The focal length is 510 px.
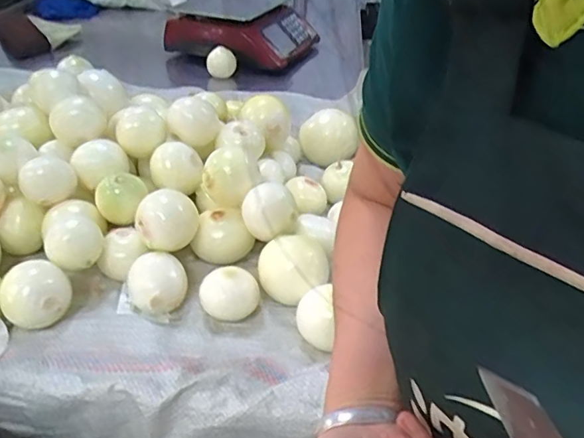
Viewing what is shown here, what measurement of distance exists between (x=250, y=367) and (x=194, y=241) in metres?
0.20

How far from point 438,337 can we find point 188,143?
545 millimetres

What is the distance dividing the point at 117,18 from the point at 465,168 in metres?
1.86

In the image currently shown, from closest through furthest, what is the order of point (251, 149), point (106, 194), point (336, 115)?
1. point (106, 194)
2. point (251, 149)
3. point (336, 115)

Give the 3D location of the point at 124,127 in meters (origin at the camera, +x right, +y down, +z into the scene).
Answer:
(-0.235, -0.128, 0.717)

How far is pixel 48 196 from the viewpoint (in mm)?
659

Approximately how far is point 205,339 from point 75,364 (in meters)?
0.13

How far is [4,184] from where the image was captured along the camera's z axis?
26.37 inches

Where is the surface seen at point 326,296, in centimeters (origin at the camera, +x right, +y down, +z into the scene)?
(3.8, 8.6, 56.8)

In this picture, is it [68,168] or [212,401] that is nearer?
[212,401]

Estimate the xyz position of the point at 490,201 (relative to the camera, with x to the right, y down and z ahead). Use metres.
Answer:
(0.088, -0.008, 0.226)

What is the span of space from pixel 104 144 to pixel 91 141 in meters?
0.02

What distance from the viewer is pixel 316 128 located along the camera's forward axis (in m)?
0.91

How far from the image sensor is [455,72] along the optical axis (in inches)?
9.08

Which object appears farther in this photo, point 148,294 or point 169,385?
point 148,294

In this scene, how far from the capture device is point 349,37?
2.77 metres

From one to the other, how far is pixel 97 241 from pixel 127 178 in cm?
9.9

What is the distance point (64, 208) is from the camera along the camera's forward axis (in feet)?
2.14

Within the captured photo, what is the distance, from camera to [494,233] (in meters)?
0.23

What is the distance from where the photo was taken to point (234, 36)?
50.32 inches

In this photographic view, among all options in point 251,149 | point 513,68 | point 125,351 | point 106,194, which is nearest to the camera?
point 513,68

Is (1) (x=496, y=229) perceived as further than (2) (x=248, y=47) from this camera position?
No

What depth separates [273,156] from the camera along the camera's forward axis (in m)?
0.81
